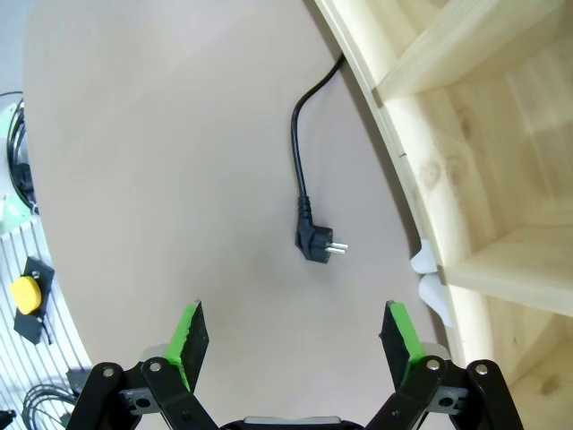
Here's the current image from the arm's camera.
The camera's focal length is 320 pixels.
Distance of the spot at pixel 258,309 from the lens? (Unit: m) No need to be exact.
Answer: 0.34
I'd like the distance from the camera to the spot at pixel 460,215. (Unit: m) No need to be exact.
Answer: 0.29
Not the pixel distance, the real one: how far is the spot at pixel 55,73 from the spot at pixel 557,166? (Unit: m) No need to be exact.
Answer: 0.63
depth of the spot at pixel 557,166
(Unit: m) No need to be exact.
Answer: 0.27
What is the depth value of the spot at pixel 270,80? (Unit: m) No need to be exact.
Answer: 0.34
